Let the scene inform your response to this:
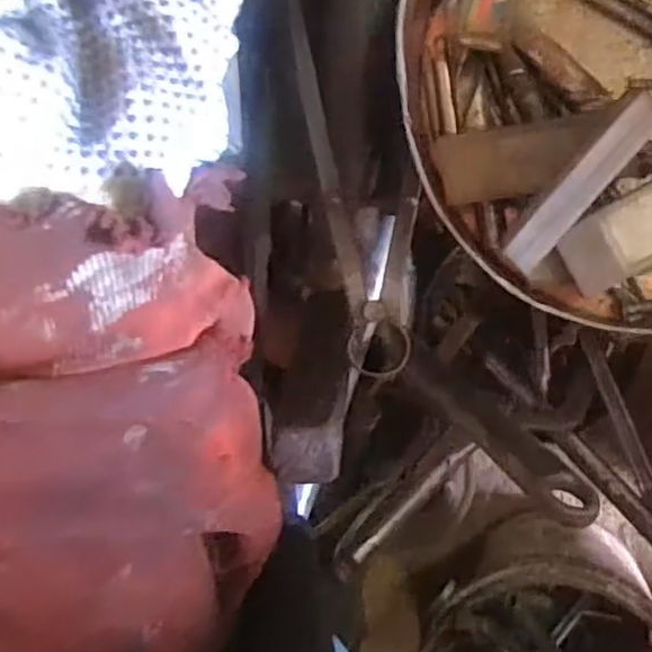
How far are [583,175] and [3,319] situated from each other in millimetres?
182

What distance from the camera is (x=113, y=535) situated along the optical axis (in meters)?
0.25

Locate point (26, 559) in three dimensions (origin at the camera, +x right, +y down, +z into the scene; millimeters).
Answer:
(-80, 62, 238)

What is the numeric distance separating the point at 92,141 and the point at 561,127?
0.16 meters

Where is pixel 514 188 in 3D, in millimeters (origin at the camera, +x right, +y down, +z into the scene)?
(75, -54, 269)

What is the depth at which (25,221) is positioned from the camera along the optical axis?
8.08 inches

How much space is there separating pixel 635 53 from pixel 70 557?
0.27m

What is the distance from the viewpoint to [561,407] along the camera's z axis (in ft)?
1.85

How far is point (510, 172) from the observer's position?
26.6 cm

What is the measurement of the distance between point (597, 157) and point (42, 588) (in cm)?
21.2

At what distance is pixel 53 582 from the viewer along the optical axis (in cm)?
24.0

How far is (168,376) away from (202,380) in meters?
0.01

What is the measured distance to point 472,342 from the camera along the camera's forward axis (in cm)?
63.3

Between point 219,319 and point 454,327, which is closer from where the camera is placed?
point 219,319

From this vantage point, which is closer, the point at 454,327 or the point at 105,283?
the point at 105,283

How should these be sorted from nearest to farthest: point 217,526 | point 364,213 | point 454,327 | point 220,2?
point 220,2, point 217,526, point 364,213, point 454,327

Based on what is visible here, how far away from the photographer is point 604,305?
28.4 cm

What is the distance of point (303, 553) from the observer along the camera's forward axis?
0.34 m

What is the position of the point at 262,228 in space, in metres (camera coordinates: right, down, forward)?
(-0.029, -0.052, 0.372)

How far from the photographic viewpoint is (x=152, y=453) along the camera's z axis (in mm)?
251

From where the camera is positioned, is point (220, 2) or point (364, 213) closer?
point (220, 2)

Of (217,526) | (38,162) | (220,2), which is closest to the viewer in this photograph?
(38,162)

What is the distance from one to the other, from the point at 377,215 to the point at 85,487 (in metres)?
0.17
